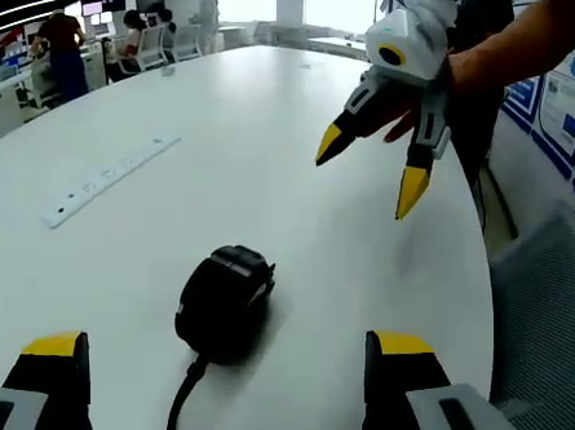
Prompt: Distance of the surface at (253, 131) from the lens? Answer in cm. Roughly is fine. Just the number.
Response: 54

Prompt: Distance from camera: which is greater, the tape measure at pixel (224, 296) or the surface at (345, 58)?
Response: surface at (345, 58)

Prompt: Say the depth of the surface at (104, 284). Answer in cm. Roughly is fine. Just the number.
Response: 23

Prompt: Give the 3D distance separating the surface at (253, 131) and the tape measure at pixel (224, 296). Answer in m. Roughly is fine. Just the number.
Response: 0.43

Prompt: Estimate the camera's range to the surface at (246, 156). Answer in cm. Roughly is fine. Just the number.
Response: 45

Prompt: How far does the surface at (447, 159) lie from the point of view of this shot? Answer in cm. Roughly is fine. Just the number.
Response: 57

